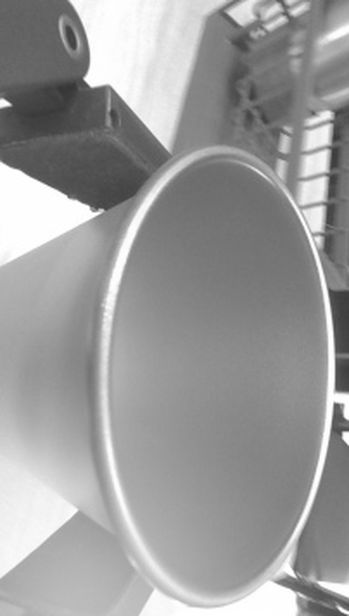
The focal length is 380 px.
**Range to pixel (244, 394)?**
Around 10.5 centimetres.

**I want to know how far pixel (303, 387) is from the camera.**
Close to 10.3 centimetres.

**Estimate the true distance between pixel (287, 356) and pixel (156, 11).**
About 28.8 centimetres.

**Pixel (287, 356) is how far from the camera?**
I'd say 10.6 centimetres.

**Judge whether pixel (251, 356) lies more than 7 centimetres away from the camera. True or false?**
true

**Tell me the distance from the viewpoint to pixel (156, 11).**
Approximately 27.5 centimetres.

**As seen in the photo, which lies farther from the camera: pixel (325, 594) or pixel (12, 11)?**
pixel (325, 594)

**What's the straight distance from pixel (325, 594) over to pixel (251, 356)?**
Roughly 108.8 centimetres in a straight line.

